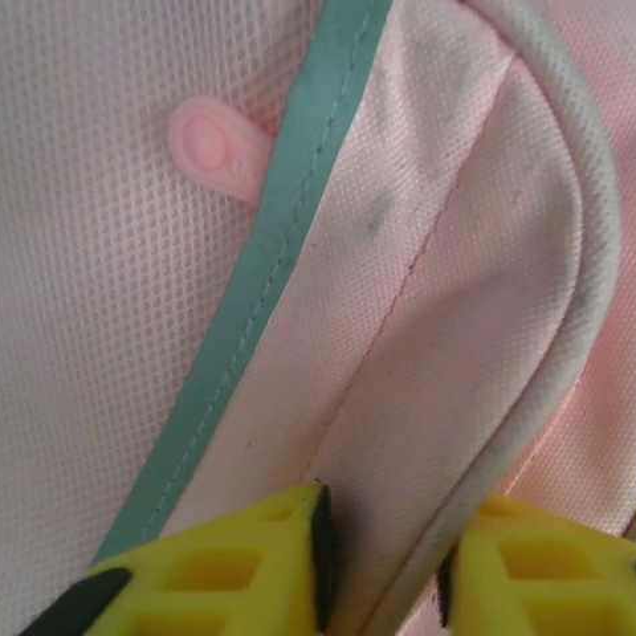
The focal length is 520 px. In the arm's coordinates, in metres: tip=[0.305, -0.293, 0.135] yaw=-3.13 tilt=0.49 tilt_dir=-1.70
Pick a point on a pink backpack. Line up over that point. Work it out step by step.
Pink backpack: at (508, 274)
Where the gripper would land: (384, 508)
Error right in the image: about 0.017 m
Error up in the image: about 0.040 m
Image right, in the arm's axes = (cos(yaw), sin(yaw)) = (cos(-3.13), sin(-3.13)) = (-1.000, -0.012)
Image up, in the arm's axes = (-sin(yaw), cos(yaw)) = (0.012, -1.000)
Move = error right * image right + error up * image up = 0.017 * (-1.000, -0.012) + 0.040 * (0.012, -1.000) = (-0.017, -0.040) m
Target = tip + move = (0.305, -0.293) + (-0.017, -0.040) = (0.288, -0.333) m
Distance to move = sqrt((-0.017)^2 + (-0.040)^2) = 0.043 m
Lined up already (within 0.02 m)? 0.043 >= 0.02, so no
